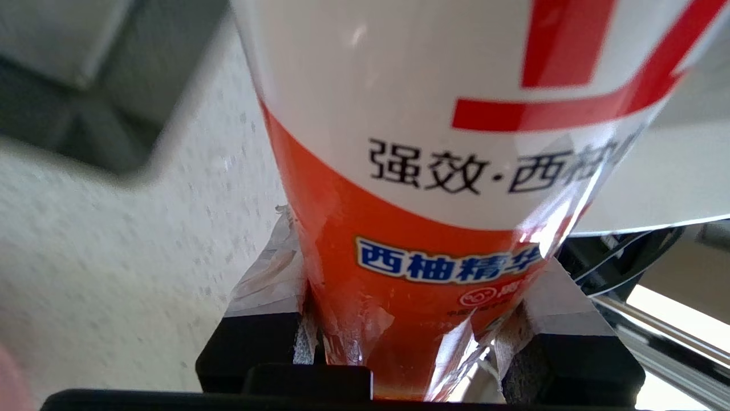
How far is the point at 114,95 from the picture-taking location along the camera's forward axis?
337mm

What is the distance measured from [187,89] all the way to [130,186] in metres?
0.062

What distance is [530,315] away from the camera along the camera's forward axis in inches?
3.29

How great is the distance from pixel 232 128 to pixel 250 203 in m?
0.050

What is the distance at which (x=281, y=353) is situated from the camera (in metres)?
0.076

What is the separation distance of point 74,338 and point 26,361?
0.020 meters

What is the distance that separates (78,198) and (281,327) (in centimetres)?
16.0

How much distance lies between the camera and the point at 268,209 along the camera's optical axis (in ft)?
0.824

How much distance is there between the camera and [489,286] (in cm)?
6.7

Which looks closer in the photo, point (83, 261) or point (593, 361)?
point (593, 361)

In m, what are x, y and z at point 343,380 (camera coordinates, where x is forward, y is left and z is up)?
(0.067, 0.004, -0.031)

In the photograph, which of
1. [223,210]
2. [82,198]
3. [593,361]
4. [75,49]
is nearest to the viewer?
[593,361]

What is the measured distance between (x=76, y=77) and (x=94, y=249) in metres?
0.225

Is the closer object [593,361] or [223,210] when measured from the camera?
[593,361]

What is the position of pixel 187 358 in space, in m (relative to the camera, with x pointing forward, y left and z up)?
(0.248, 0.119, -0.100)

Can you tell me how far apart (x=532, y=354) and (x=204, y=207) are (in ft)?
0.647

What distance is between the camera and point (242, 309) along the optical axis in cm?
8.6

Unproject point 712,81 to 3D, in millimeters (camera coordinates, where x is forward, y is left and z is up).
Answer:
(175, -166, 61)

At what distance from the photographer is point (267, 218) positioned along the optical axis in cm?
25.4

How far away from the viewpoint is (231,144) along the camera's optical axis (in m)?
0.221

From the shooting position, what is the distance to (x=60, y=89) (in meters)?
0.323

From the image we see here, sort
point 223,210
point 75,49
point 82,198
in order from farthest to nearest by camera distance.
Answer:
point 75,49 → point 223,210 → point 82,198

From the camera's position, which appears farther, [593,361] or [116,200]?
[116,200]
